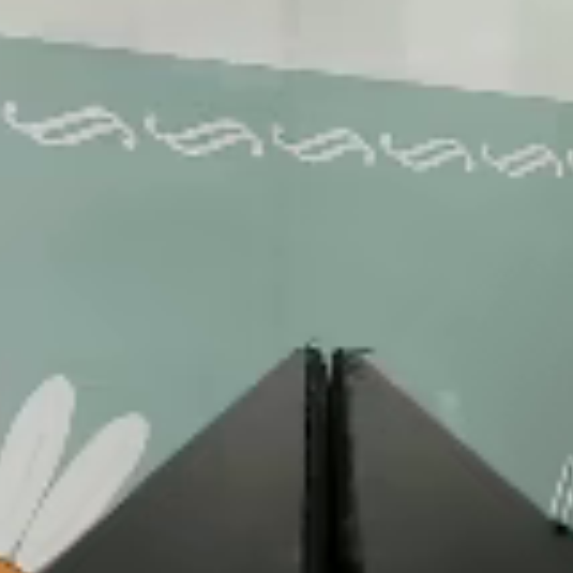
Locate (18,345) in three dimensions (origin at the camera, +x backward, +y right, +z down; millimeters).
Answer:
(-282, -58, 13)

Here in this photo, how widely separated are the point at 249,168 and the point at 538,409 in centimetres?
11.8

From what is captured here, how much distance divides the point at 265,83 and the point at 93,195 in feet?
0.174

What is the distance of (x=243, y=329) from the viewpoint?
1.029 feet

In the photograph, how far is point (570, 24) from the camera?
14.46 inches

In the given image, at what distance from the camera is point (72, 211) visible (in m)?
0.288

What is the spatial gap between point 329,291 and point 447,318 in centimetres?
4.0

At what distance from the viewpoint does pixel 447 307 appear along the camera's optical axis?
34.9cm

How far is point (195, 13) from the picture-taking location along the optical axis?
301 millimetres

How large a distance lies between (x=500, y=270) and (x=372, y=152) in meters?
0.055

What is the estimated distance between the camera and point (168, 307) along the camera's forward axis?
0.302 metres

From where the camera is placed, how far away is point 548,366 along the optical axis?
0.371 m

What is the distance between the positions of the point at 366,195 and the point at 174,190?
0.184ft

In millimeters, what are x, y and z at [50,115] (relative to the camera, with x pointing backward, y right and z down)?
(-284, -52, -38)

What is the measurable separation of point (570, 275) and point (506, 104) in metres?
0.055

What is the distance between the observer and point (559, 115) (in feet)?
1.207

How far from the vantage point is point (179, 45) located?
29.9cm

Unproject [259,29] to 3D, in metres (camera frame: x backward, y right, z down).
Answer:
(-0.311, -0.007, -0.063)
